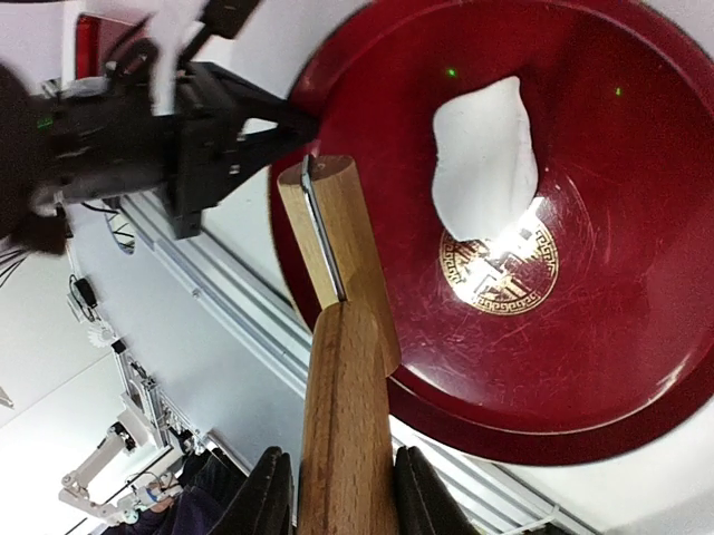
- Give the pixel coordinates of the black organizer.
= No black organizer in view
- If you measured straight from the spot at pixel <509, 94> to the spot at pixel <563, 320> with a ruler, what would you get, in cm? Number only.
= 12.8
